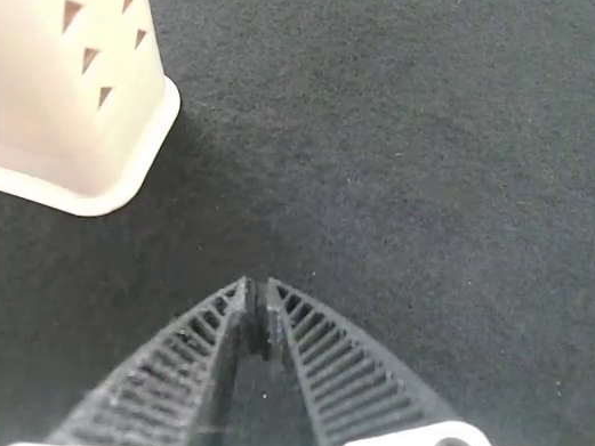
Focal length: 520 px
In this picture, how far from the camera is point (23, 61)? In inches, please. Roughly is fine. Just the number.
5
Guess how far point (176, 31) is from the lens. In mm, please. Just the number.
221
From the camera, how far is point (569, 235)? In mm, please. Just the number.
191
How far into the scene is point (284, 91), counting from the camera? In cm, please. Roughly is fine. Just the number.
21
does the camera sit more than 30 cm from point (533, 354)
Nope
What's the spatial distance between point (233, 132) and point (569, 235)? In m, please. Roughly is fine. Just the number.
0.13
